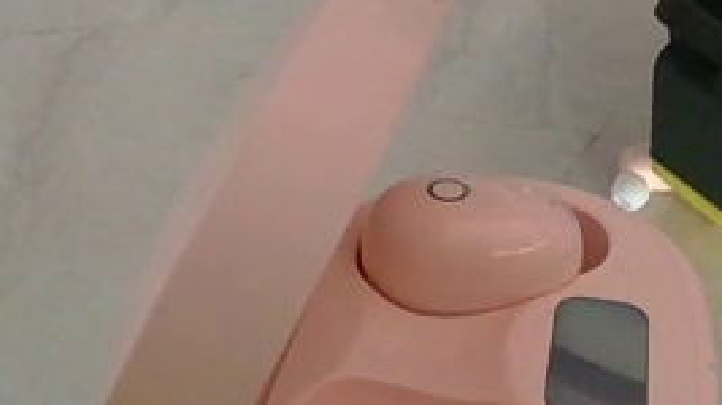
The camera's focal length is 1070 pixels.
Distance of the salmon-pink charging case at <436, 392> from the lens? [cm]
~8.6 cm
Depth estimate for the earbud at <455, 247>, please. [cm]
~9.7 cm
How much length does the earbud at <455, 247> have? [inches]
~0.8 in
